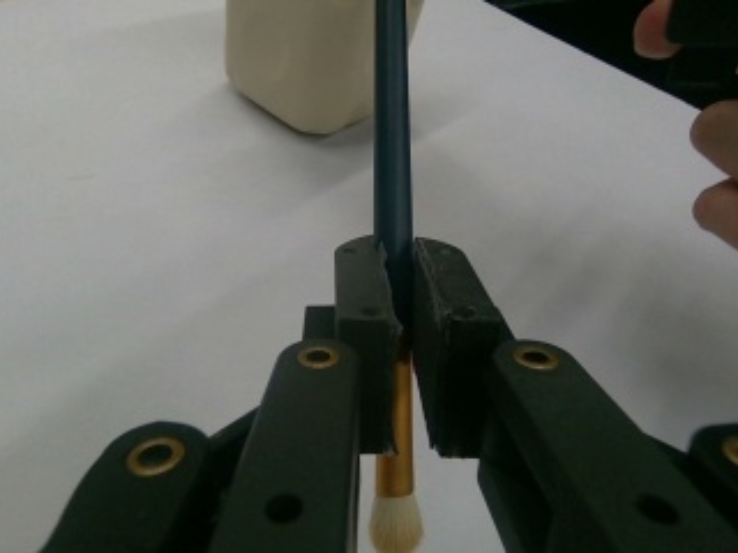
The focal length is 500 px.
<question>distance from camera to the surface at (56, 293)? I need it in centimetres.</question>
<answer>Looks like 17.7 cm.</answer>
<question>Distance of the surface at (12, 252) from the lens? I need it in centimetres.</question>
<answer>It's roughly 18.4 cm from the lens.</answer>
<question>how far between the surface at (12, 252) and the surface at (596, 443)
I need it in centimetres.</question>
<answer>It's about 20.7 cm.</answer>
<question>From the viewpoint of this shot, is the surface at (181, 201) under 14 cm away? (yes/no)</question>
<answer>No.</answer>
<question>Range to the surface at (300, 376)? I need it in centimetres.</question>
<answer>It's 6.9 cm away.</answer>
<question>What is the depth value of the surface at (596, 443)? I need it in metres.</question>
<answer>0.058 m.</answer>
